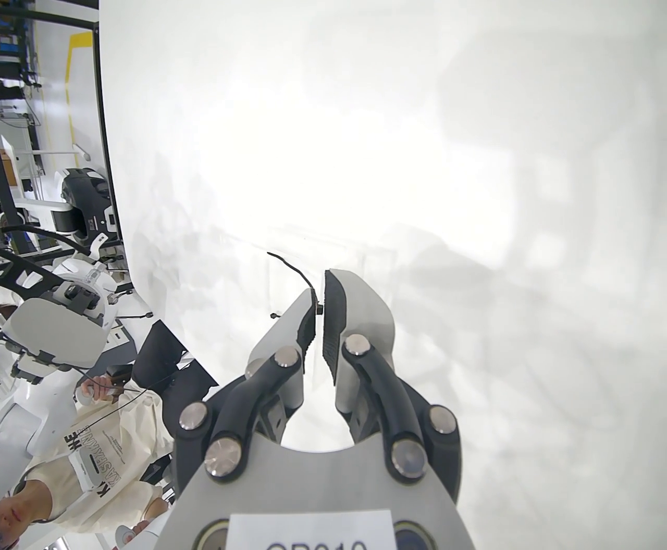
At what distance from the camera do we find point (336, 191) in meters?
0.161

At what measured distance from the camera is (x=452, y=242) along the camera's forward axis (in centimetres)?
12.9

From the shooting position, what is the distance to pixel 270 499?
0.052 m

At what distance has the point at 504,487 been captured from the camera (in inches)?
5.86

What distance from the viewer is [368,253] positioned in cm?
16.1

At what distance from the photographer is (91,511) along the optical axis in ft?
2.454

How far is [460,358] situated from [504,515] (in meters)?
0.121

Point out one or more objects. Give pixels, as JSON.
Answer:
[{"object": "thin black zip tie", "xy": [293, 269]}]

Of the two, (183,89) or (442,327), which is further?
(183,89)

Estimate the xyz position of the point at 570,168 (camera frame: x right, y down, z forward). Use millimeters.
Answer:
(100, -42, 92)

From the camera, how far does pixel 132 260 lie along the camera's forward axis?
17.67 inches

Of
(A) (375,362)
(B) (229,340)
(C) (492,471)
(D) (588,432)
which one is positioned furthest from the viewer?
(B) (229,340)

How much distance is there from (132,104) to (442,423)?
0.419 m

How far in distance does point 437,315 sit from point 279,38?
0.650 ft

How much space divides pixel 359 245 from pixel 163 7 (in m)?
0.289

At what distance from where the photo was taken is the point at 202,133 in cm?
22.4

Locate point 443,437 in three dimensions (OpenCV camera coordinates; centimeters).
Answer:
(3.1, 4.2, 6.3)

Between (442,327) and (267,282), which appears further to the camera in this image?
(267,282)
